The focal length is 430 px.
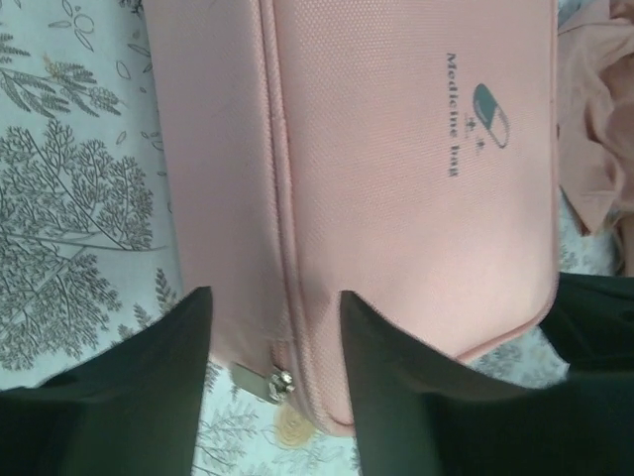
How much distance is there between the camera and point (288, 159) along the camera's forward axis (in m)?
0.139

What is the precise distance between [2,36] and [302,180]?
0.140 meters

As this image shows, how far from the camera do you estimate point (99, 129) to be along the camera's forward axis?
18.9 cm

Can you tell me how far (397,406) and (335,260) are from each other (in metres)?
0.080

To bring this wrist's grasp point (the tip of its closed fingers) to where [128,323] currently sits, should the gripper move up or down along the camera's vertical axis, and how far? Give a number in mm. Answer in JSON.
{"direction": "down", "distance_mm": 22}

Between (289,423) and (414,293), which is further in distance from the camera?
(289,423)

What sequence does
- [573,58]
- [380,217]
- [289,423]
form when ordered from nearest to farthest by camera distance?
[380,217]
[289,423]
[573,58]

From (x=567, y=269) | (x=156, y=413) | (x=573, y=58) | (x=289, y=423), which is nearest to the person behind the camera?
(x=156, y=413)

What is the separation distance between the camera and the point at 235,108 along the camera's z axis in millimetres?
144

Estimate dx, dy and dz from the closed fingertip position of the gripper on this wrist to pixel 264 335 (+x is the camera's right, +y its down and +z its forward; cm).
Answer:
(-0.5, 1.5, 0.5)

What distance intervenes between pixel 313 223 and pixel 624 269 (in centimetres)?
73.4

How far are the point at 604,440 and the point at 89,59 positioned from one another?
0.717 feet

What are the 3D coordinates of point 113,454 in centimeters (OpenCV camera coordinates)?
(-2.9, 3.1, 5.9)

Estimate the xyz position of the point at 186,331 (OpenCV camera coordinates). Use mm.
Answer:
(-32, 23, 101)

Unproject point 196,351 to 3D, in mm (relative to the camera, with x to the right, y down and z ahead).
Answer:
(-33, 31, 112)

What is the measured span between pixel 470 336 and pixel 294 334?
11.4cm

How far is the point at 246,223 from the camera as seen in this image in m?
0.150

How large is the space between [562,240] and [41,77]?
58.2 cm

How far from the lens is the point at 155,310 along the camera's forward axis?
0.690ft

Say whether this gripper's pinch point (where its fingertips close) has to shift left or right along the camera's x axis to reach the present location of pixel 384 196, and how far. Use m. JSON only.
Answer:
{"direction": "right", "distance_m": 0.039}

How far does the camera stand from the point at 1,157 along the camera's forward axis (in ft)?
0.538

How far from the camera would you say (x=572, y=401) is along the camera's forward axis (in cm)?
3.6

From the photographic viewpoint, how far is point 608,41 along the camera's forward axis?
0.524m

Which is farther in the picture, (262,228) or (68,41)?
(68,41)

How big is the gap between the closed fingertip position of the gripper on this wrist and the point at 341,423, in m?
0.055

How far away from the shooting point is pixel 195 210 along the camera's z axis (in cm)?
17.4

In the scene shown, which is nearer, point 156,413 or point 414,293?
point 156,413
